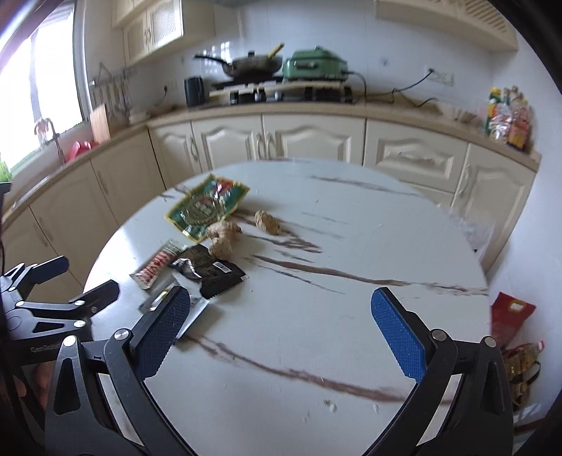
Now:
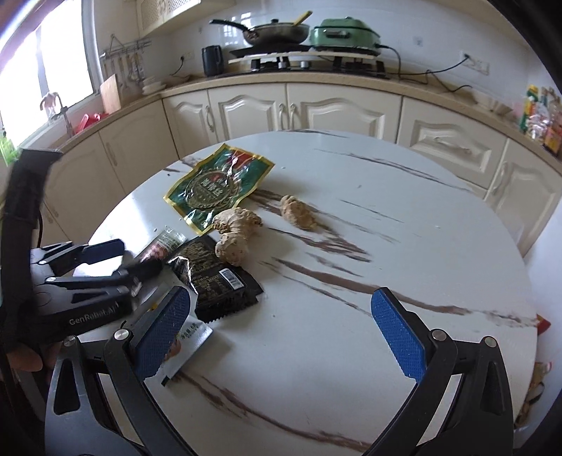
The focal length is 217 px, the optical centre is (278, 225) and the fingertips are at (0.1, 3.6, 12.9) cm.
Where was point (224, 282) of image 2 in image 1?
[218, 269]
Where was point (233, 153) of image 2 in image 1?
[218, 181]
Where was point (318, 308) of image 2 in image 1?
[284, 284]
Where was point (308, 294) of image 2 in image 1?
[276, 275]
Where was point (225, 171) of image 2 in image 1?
[212, 195]
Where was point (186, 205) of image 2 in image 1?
[183, 222]
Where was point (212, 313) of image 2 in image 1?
[209, 291]
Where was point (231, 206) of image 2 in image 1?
[218, 220]
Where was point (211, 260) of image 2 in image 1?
[205, 258]
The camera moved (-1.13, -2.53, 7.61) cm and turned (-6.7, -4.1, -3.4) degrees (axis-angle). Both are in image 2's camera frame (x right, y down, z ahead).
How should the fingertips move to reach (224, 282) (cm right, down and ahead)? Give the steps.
In image 1: (218, 269)
Lens distortion: small
With the camera's turn undone = (218, 269) rotated by (6.7, 4.1, 3.4) degrees = (234, 240)
Shift in y = 240 - 282 = -42 px
Pixels from centre = 240 - 225 = 15 px
Depth = (focal length * move down - pixels from centre * move ahead) / shift = (217 * (-2.53) - 15 * 7.61) / (-42) = (-549.01 - 114.15) / (-42) = -663.16 / (-42) = 15.8 cm
Right of the camera ~ -4.1 cm
Down from the camera ~ 4.3 cm
From the fingertips = (right, down, depth) - fingertips = (-4.1, 4.3, 15.8) - (0.1, 3.6, 12.9) = (-4.2, 0.7, 2.9) cm
Would the fingertips close on that exact spot? no
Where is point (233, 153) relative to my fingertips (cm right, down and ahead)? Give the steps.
In image 1: (218, 181)
Lens distortion: small
With the camera's turn undone = (218, 181) rotated by (6.7, 4.1, 3.4) degrees = (236, 152)
Shift in x = 236 - 233 = 3 px, too small to triangulate
Depth ~ 27.0 cm
Right of the camera ~ -5.9 cm
Down from the camera ~ -9.6 cm
From the fingertips = (right, down, depth) - fingertips = (-5.9, -9.6, 27.0) - (0.1, 3.6, 12.9) = (-6.0, -13.2, 14.1) cm
Would the fingertips close on that exact spot? no
